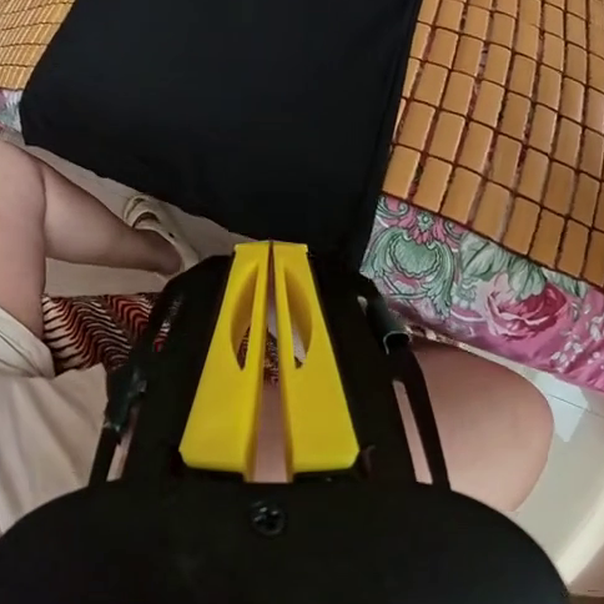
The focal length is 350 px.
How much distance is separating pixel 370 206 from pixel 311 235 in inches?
1.65

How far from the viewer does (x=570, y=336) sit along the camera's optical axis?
19.1 centimetres

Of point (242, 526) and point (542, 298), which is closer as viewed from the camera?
point (242, 526)

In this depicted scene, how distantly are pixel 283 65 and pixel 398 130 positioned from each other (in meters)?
0.094

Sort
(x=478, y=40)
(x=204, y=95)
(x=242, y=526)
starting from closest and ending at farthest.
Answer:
(x=242, y=526)
(x=478, y=40)
(x=204, y=95)

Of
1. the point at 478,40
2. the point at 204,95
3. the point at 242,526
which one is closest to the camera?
the point at 242,526

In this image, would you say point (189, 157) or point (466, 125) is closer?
point (466, 125)

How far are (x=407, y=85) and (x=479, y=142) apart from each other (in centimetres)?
6.0

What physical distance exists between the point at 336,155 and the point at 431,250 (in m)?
0.083

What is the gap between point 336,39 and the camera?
19.6 cm

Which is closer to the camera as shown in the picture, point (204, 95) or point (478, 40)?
point (478, 40)

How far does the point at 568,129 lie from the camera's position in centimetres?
17.3

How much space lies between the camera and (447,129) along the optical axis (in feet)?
0.622

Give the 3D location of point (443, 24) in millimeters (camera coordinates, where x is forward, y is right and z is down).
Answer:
(184, 105, -187)

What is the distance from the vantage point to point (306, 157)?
8.33 inches

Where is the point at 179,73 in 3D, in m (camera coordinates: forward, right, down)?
(0.226, -0.096, -0.179)

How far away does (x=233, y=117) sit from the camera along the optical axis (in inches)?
8.66

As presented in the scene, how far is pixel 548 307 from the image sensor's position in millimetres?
191

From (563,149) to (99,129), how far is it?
0.374 metres

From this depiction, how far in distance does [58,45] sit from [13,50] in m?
0.130

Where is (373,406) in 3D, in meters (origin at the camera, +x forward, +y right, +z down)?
(0.071, 0.015, 0.022)

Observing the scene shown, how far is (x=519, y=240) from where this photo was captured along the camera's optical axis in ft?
0.610

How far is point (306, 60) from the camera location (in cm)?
20.3
